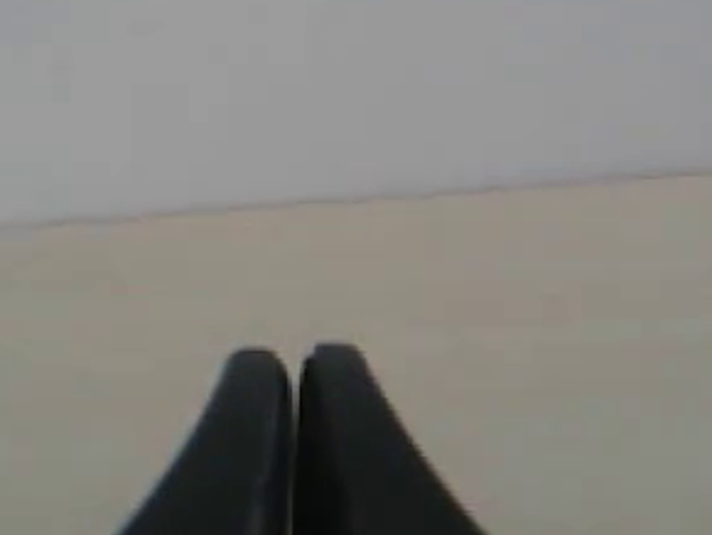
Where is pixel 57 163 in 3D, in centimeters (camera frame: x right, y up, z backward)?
(-15.1, 5.2, -60.6)

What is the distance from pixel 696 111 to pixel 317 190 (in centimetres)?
18.9

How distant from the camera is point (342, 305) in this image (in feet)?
1.822

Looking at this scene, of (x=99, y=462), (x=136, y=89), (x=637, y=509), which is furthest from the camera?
(x=136, y=89)

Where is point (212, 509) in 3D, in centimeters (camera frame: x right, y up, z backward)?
(-1.0, -1.7, -8.8)

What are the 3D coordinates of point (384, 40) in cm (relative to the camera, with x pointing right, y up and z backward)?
(1.4, 10.8, -57.0)

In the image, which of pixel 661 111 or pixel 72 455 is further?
pixel 661 111

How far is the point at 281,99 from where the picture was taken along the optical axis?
0.587 metres

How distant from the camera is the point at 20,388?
20.59 inches

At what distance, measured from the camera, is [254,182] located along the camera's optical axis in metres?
0.612

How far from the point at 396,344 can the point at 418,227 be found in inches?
3.89

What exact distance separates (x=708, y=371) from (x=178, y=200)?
0.272m

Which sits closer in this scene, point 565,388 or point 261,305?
point 565,388

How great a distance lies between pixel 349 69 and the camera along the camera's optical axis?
579 millimetres

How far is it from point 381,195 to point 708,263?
160mm

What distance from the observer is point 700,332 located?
1.683 feet

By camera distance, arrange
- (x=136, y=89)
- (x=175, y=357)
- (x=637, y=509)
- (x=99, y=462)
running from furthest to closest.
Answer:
(x=136, y=89) > (x=175, y=357) > (x=99, y=462) > (x=637, y=509)

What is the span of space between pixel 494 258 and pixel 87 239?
213mm

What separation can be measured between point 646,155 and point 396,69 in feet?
0.434

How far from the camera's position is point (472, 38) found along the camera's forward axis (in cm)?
56.9

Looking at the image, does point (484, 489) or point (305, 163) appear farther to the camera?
point (305, 163)

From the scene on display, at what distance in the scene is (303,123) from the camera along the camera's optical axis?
594 millimetres

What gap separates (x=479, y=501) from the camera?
442mm
